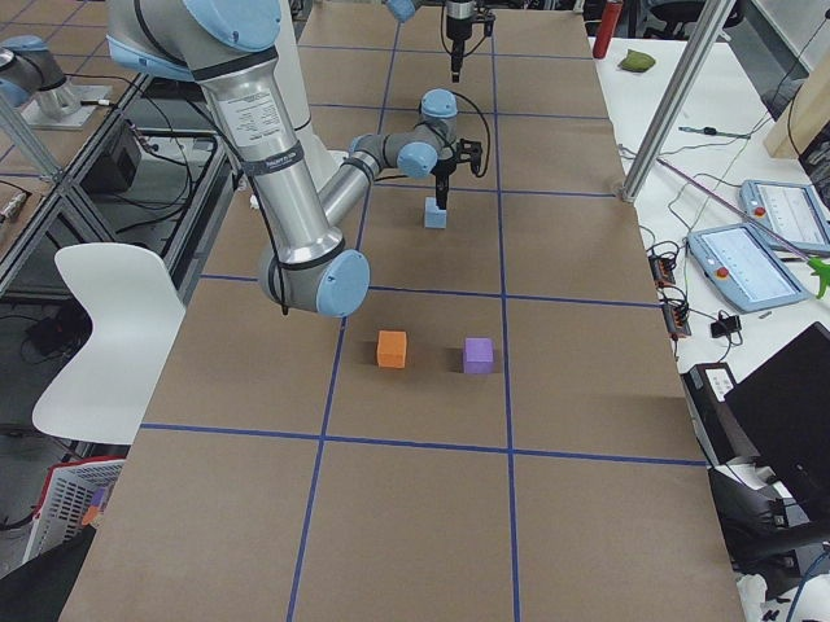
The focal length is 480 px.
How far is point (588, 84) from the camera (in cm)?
179.4
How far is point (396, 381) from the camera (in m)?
1.09
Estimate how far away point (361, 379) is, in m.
1.10
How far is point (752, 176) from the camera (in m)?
1.63
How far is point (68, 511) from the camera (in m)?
1.63
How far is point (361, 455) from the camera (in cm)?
99.6
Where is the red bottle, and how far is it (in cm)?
(608, 23), 198.7 cm
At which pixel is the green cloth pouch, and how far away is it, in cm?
(634, 61), 204.1 cm
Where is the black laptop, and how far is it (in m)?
(783, 404), 0.864 m
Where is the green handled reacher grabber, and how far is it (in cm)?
(821, 268), 130.8 cm
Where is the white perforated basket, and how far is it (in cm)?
(75, 491), 166.3 cm
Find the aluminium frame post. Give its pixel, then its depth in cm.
(678, 100), 115.7 cm
